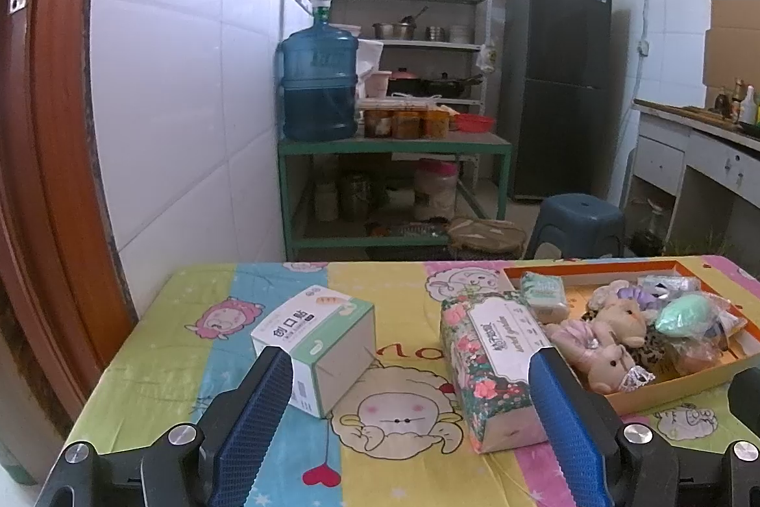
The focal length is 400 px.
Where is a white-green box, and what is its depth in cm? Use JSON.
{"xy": [324, 328], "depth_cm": 30.8}
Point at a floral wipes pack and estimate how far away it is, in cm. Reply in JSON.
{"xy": [490, 333], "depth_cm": 32.2}
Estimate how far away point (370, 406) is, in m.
0.318
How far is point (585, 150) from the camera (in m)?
2.382
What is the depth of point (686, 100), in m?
1.676
